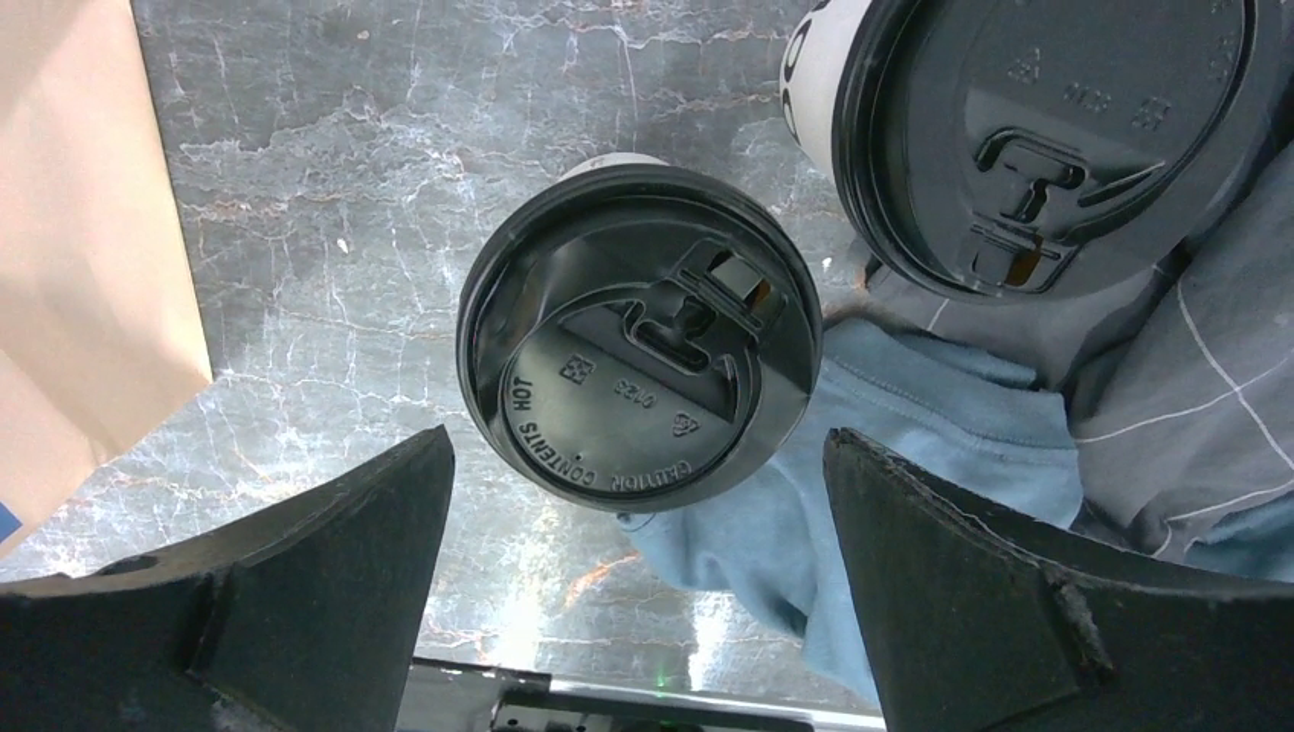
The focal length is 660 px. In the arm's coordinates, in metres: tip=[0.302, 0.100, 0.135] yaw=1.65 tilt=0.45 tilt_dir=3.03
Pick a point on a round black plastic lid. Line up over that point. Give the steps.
Round black plastic lid: at (640, 316)
Going straight down, the gripper lands at: (633, 423)
Gap right in the image ≈ 0.001 m
Gap up in the image ≈ 0.028 m
Image right, in the arm's axes = (cos(yaw), sin(yaw)) = (cos(1.65), sin(1.65)) = (-0.079, 0.997)
Image up, in the arm's axes = (-sin(yaw), cos(yaw)) = (-0.997, -0.079)
Move = gap right × image right + gap up × image up = 0.001 × (-0.079, 0.997) + 0.028 × (-0.997, -0.079) = (-0.028, -0.001) m
New position = tip + move = (0.302, 0.100) + (-0.028, -0.001) = (0.274, 0.099) m
Distance to move = √((-0.028)² + (-0.001)²) = 0.028 m
Lined up to begin with (within 0.02 m)? 0.028 ≥ 0.02, so no
